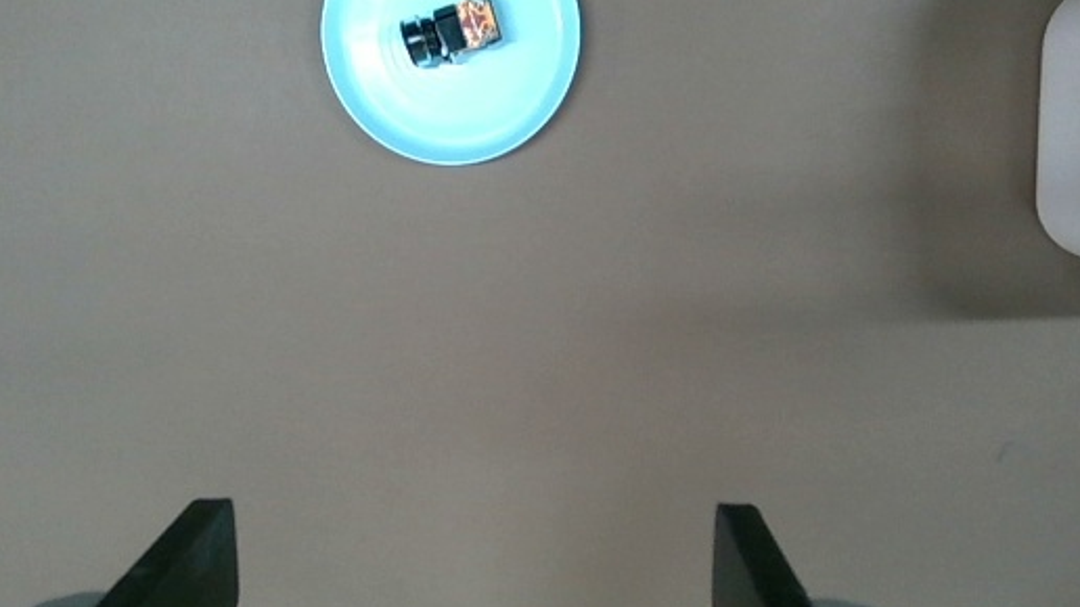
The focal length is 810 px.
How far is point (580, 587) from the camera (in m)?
0.66
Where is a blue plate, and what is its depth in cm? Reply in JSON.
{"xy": [375, 65], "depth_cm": 59.2}
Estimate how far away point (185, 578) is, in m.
0.13
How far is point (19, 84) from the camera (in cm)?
61.4
